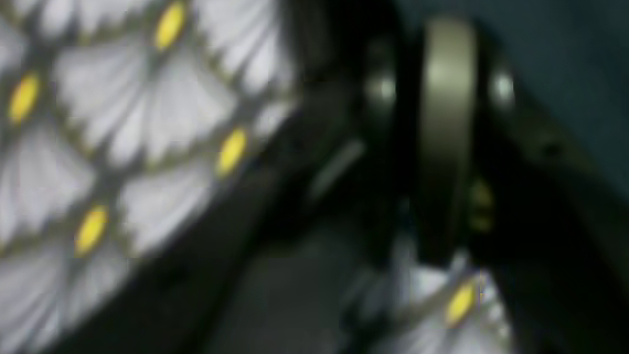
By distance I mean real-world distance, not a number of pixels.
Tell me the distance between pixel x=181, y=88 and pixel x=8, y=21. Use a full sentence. A string stretched from pixel x=181, y=88 to pixel x=8, y=21 would measure 3.3 cm.
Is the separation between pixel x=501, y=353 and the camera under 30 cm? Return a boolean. true
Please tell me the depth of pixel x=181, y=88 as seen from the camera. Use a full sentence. Measured from the camera, pixel x=181, y=88 is 12.4 cm away.
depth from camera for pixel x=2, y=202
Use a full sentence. Seen from the camera, pixel x=2, y=202 lies at a depth of 12.4 cm.
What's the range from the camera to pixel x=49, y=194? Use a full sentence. Relative to the camera, pixel x=49, y=194 sits at a depth of 12.4 cm.
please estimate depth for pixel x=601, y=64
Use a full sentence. The distance from the camera to pixel x=601, y=64 is 12.5 cm.
